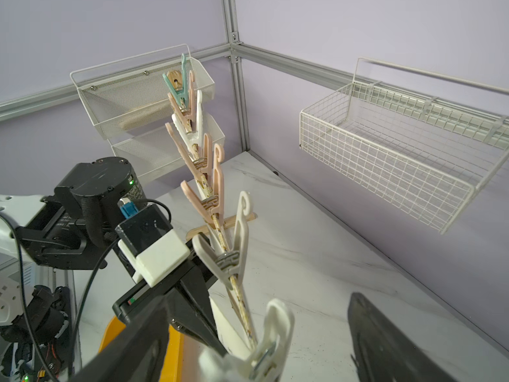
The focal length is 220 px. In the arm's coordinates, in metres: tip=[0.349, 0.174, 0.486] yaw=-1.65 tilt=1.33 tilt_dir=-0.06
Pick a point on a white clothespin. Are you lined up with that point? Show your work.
White clothespin: pixel (225, 264)
Spot straight below the gripper: (258, 322)
Gap right in the picture ~ -0.024 m
Gap up in the picture ~ 0.042 m
Picture right, in the arm's axes = (cos(yaw), sin(yaw)) = (cos(-1.65), sin(-1.65)) = (-0.079, -0.997)
Picture up, in the arm's axes = (-sin(yaw), cos(yaw)) = (0.997, -0.079)
Move = gap right * picture right + gap up * picture up = -0.024 * (-0.079, -0.997) + 0.042 * (0.997, -0.079) = (0.044, 0.021) m
Target = tip + move = (0.349, 0.174) + (0.044, 0.021) = (0.393, 0.195) m
Distance to move = sqrt(0.044**2 + 0.021**2) = 0.049 m
Lined up (within 0.02 m)? 0.049 >= 0.02, so no
